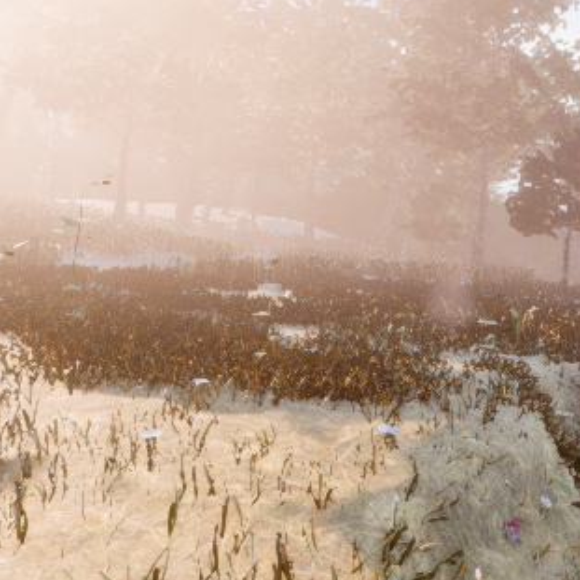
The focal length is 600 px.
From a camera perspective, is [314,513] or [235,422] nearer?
[314,513]

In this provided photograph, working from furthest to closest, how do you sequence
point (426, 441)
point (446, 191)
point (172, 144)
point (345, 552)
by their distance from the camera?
point (172, 144) > point (446, 191) > point (426, 441) > point (345, 552)

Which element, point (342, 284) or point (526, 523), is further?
point (342, 284)

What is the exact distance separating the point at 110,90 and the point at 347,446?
43.6m

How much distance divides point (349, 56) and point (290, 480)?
51.2 metres

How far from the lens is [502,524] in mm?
6390

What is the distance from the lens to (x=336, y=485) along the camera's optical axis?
5892 mm

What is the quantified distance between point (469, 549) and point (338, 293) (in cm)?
1440

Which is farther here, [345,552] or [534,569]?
[534,569]

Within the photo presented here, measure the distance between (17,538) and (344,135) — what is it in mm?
70455

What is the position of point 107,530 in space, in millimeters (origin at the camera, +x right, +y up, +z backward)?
(-1367, -1771, -5166)

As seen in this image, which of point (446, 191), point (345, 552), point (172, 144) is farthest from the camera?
point (172, 144)

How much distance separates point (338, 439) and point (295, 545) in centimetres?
212

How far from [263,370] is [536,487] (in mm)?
4349

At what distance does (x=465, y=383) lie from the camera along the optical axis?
31.8 ft

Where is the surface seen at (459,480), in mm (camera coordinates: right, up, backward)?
(1784, -1897, -6510)

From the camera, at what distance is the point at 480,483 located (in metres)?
6.57

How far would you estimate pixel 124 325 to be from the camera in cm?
1190

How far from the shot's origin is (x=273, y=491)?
5.76m

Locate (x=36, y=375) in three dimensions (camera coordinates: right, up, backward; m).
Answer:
(-3.29, -1.03, -8.55)

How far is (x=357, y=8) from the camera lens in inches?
2409

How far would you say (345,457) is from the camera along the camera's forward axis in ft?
21.3

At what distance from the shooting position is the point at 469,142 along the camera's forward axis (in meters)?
44.6
